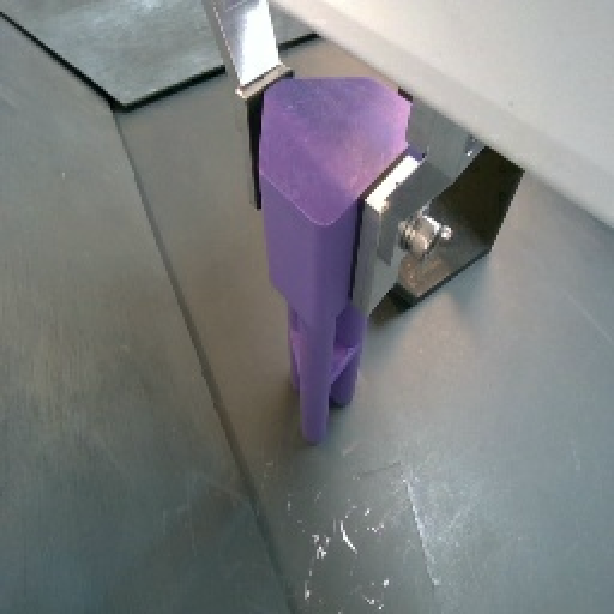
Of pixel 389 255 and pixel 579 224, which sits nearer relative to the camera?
pixel 389 255

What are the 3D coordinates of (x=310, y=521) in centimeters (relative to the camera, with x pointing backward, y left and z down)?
(-20.9, -0.6, 9.0)

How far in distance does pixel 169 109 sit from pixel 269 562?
341mm

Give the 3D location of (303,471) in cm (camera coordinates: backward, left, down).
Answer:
(-22.1, -0.2, 7.3)

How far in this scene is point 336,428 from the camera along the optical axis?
9.15 inches

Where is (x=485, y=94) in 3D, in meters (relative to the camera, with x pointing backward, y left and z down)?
(-0.066, -0.033, -0.028)

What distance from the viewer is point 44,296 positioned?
0.195 metres

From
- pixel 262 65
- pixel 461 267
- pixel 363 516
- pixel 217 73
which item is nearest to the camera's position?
pixel 262 65

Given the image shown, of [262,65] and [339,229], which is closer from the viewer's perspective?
[339,229]

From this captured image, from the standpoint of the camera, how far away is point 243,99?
134 millimetres

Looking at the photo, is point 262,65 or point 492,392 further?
point 492,392

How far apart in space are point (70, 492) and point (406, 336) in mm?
203

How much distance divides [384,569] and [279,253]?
0.144 meters

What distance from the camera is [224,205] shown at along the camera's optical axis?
1.055 feet

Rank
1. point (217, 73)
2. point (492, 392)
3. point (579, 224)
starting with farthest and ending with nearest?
point (217, 73), point (579, 224), point (492, 392)

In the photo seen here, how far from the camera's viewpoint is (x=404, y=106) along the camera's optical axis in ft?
0.422

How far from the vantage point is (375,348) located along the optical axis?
0.256 metres

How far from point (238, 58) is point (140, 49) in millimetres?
319

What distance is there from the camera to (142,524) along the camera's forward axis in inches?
6.29

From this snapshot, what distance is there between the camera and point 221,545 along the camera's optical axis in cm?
17.7

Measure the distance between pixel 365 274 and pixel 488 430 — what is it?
0.488ft

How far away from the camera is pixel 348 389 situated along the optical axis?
22.9cm

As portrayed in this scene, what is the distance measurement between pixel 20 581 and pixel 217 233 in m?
0.217
